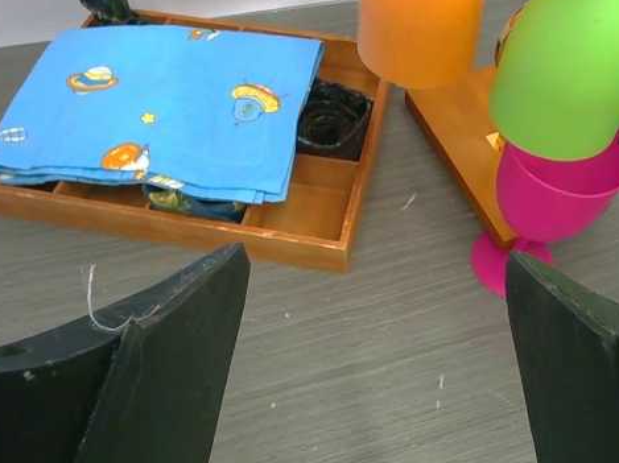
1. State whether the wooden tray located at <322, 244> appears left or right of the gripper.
Left
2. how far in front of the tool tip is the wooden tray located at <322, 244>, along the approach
15.8cm
